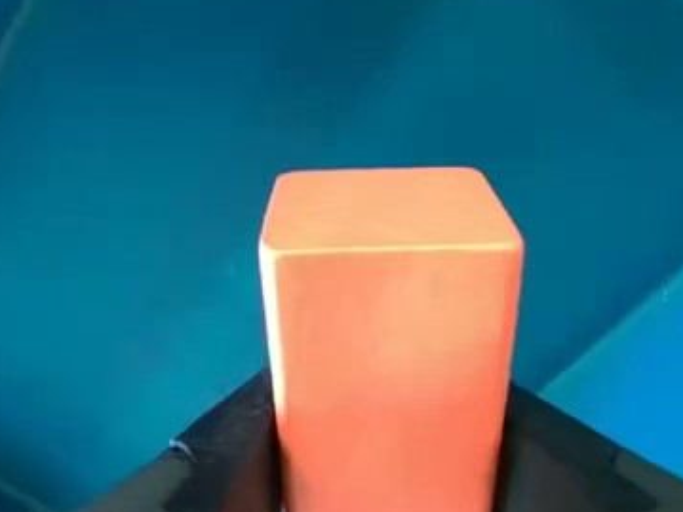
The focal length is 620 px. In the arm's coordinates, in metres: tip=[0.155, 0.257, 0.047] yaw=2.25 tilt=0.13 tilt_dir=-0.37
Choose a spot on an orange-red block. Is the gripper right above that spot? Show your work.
Orange-red block: pixel (389, 374)
Where the gripper would land: (382, 400)
Offset right in the image ≈ 0.001 m
Offset up in the image ≈ 0.021 m
Image right, in the arm's axes = (cos(yaw), sin(yaw)) = (cos(2.25), sin(2.25)) = (-0.628, 0.778)
Image up, in the arm's axes = (-sin(yaw), cos(yaw)) = (-0.778, -0.628)
Move = offset right * image right + offset up * image up = 0.001 * (-0.628, 0.778) + 0.021 * (-0.778, -0.628) = (-0.017, -0.012) m
New position = tip + move = (0.155, 0.257) + (-0.017, -0.012) = (0.138, 0.245) m
Length of the move = sqrt((-0.017)^2 + (-0.012)^2) = 0.021 m
Lined up (within 0.02 m)? 0.021 >= 0.02, so no
